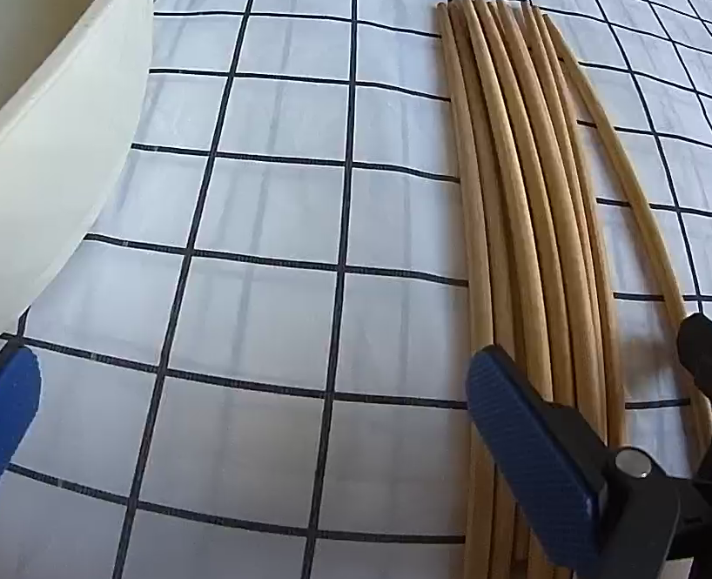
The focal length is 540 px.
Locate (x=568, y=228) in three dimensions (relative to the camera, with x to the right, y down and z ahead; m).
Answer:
(0.072, -0.018, 0.169)

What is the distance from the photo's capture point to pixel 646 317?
0.557 ft

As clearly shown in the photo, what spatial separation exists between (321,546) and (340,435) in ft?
0.10

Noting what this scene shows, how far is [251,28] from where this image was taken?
19.9cm

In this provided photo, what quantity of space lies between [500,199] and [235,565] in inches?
5.38

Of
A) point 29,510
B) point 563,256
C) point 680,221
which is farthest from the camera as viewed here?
point 680,221

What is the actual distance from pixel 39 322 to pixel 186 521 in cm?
7.3

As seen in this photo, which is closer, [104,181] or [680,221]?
[104,181]

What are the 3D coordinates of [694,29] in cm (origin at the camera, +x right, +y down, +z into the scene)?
(22.0, -14.4, 25.4)

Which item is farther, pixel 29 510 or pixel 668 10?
pixel 668 10

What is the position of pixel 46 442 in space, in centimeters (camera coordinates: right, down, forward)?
(-8.2, 4.6, 12.6)

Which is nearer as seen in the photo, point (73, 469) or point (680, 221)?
point (73, 469)

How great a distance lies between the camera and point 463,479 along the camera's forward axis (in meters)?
0.14

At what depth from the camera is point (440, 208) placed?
17.4 cm

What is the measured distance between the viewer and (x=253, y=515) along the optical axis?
5.05 inches

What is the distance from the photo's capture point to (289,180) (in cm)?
17.1

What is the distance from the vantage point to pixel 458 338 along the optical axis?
157 millimetres

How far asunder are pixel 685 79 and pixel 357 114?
0.618 ft

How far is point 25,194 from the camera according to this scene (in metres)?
0.10

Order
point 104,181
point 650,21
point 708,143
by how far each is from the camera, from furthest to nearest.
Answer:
point 650,21 → point 708,143 → point 104,181

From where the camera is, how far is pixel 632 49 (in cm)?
23.0

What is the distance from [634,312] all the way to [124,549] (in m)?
0.17

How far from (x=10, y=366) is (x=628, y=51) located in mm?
285
